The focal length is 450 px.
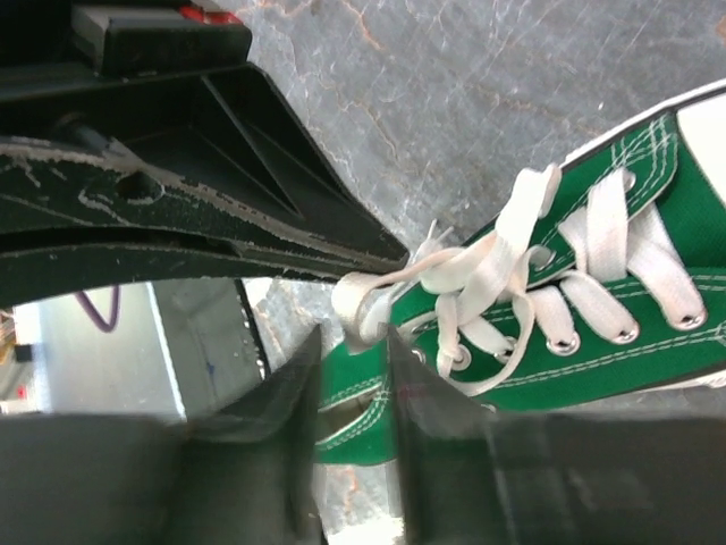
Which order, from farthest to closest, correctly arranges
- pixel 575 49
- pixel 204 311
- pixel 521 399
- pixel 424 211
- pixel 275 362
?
pixel 204 311, pixel 275 362, pixel 424 211, pixel 575 49, pixel 521 399

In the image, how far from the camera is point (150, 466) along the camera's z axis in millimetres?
34

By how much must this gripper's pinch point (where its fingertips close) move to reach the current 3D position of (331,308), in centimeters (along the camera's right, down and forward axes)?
(-1.7, 0.1, 13.2)

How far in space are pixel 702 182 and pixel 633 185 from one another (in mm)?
18

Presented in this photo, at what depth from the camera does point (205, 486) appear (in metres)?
0.05

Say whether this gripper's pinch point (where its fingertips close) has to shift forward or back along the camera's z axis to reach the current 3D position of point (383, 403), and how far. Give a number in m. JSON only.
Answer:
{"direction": "forward", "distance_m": 0.025}

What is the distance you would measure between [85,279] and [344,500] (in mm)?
217

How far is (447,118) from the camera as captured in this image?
0.23m

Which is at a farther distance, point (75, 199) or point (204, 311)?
point (204, 311)

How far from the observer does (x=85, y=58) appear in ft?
0.34

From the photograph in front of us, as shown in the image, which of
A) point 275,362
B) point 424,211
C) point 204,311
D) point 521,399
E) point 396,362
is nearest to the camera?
point 396,362

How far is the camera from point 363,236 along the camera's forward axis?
135mm

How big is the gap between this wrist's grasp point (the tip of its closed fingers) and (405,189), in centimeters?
12.1

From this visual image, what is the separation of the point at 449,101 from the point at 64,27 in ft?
0.57

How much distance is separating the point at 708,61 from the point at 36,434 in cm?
21.8

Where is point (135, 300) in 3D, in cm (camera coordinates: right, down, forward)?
(-23.2, 2.8, 45.4)

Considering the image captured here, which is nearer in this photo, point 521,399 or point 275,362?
point 521,399

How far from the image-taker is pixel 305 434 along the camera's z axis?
96mm

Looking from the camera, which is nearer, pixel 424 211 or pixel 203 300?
pixel 424 211

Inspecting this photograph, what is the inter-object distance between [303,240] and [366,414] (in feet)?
0.30

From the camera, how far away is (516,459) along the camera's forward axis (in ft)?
0.12

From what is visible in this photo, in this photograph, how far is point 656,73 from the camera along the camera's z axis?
6.75 inches

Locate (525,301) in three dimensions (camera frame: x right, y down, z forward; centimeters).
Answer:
(5.2, 0.9, 14.0)

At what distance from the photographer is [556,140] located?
7.67 inches

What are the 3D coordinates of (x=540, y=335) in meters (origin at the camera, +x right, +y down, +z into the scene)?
(0.058, 0.020, 0.144)

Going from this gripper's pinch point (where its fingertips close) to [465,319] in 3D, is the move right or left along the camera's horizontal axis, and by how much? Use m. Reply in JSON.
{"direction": "right", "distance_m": 0.037}
